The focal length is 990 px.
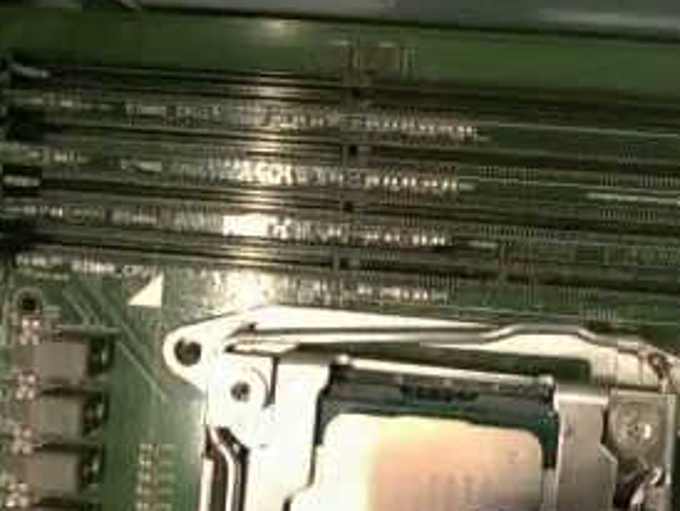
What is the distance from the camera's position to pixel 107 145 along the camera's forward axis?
190 mm

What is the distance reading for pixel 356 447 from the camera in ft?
0.58

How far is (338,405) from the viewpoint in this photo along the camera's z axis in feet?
0.59

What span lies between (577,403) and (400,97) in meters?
0.06

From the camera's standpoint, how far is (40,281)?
19.6cm

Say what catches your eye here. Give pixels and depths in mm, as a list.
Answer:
- cpu (390, 487): 177 mm

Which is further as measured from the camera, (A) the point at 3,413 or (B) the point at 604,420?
(A) the point at 3,413

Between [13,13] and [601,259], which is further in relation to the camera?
[13,13]

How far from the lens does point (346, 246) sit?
18.2cm

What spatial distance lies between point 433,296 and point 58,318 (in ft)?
0.24

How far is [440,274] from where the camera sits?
0.18 m

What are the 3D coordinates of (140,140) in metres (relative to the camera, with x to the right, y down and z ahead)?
(-0.037, -0.022, 0.189)

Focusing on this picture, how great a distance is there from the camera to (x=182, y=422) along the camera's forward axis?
0.19m

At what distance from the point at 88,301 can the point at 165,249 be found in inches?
0.72

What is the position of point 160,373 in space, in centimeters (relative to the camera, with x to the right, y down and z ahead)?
(-3.3, 2.2, 19.2)

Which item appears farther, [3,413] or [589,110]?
[3,413]

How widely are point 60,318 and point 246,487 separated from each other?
0.05 m

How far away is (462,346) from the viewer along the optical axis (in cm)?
17.9
